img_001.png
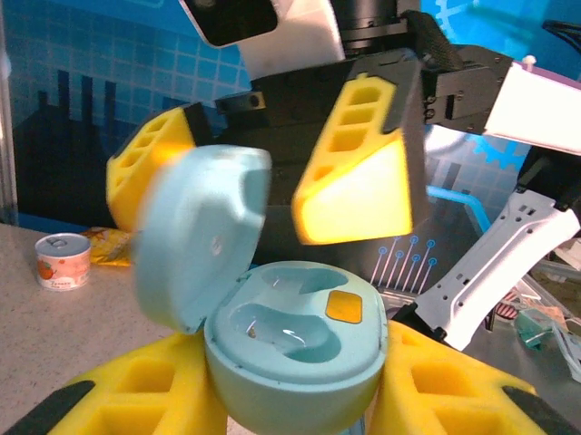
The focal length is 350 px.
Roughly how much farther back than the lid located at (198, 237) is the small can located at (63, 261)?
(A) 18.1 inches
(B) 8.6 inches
A
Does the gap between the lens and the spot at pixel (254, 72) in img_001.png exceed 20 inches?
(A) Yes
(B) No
B
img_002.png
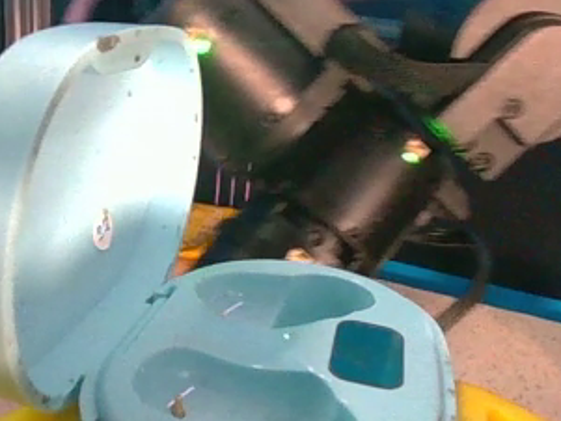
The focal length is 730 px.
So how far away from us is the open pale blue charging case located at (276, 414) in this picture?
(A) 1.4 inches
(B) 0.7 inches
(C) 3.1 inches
C
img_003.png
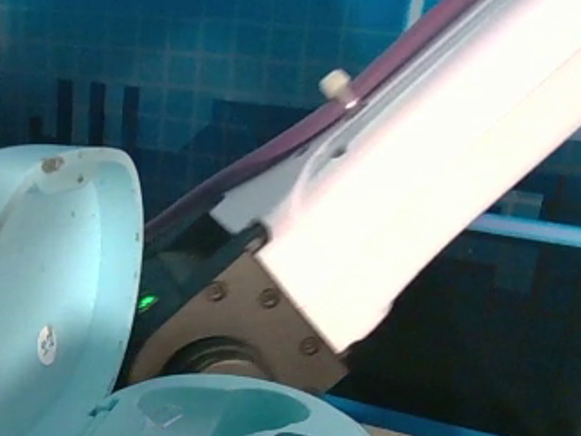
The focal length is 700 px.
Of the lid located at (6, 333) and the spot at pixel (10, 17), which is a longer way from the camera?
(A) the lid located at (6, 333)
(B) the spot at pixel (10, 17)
B
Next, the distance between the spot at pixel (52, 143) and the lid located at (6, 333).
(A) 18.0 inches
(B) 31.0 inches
B
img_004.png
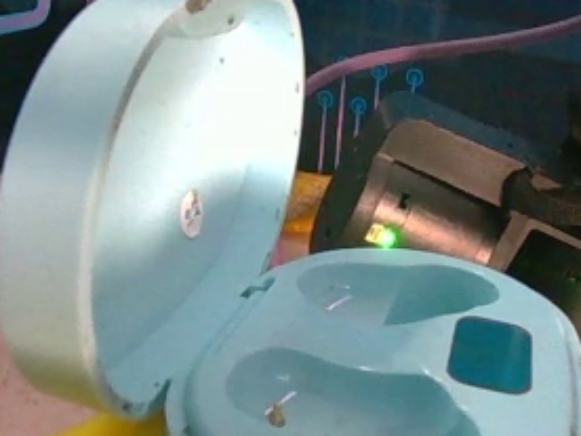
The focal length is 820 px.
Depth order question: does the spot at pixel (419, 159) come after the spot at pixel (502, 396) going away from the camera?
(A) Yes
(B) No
A
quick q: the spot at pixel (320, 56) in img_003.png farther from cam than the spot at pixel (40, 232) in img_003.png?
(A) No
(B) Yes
B
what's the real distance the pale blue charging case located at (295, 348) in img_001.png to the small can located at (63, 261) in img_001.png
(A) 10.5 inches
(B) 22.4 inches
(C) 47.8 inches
B
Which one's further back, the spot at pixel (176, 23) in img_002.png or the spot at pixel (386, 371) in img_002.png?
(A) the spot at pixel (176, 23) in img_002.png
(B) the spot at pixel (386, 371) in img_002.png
A
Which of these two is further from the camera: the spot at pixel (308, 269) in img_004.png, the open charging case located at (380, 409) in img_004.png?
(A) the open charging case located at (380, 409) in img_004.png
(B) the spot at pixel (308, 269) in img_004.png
B
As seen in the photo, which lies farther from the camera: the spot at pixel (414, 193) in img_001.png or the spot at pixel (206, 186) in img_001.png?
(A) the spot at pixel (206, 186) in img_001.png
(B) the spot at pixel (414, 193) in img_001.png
B
